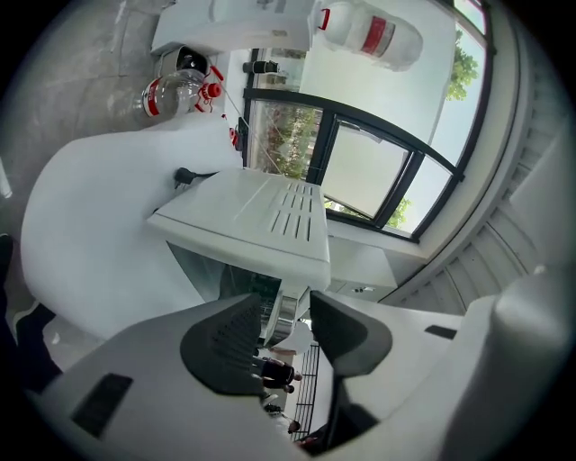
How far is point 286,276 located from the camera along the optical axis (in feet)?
0.460

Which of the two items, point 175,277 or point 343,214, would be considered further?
point 343,214

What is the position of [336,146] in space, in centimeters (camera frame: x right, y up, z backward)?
(45.3, 75.1, -110.9)

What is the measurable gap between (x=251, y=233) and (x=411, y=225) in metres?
1.984

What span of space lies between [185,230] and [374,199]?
5.197ft

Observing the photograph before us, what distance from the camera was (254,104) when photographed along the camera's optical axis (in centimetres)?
89.3

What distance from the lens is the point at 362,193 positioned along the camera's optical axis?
1294mm

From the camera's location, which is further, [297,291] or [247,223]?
[247,223]

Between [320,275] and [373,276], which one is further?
[373,276]

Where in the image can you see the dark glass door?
(221, 279)

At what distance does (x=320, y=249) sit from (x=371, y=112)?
1.276 meters

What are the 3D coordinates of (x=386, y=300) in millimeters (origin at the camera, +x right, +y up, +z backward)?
(1579, -1158, -1729)

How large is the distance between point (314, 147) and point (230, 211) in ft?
3.530

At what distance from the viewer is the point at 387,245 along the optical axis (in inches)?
47.36

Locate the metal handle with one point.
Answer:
(285, 310)

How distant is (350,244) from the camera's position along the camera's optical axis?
1.109m

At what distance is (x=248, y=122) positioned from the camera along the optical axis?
37.74 inches

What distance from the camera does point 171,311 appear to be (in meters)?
0.235

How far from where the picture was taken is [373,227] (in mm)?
1332
